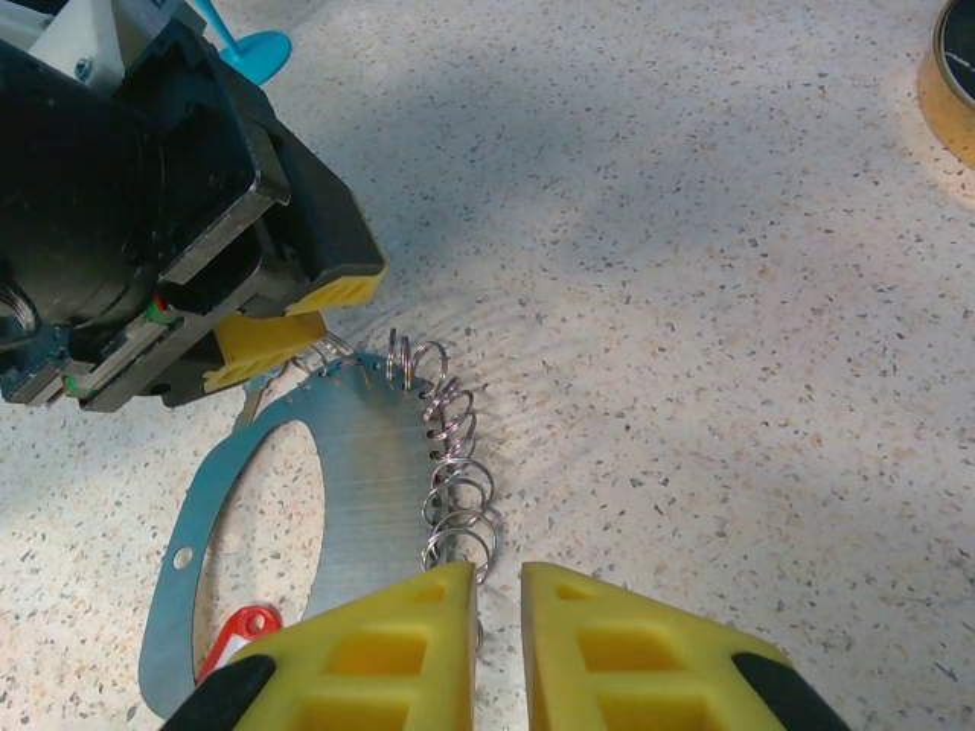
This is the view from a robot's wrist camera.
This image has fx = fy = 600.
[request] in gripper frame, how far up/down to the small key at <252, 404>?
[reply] down 6 cm
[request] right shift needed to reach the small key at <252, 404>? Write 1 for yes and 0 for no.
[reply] 0
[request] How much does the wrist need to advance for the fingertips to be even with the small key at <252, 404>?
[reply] 17 cm
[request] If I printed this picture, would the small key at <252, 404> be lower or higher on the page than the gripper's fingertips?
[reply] higher
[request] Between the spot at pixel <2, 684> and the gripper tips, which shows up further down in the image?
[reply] the spot at pixel <2, 684>
